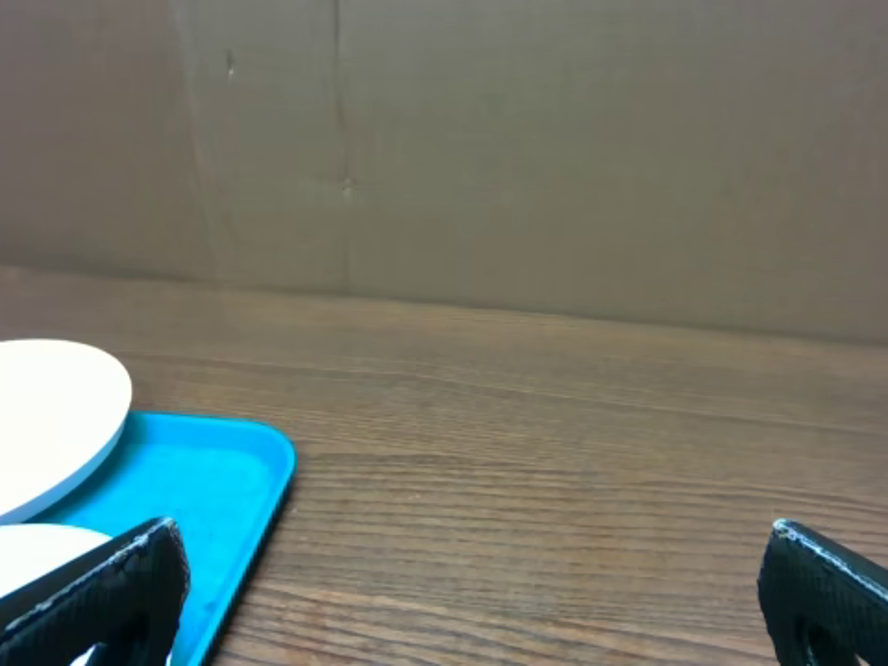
Once the photo is flipped left to right, which side of the frame holds the plate located at 4,409, right or left?
Right
If someone looks at this photo as it is, which side, left or right, should they search for the tray located at 198,470?
Left
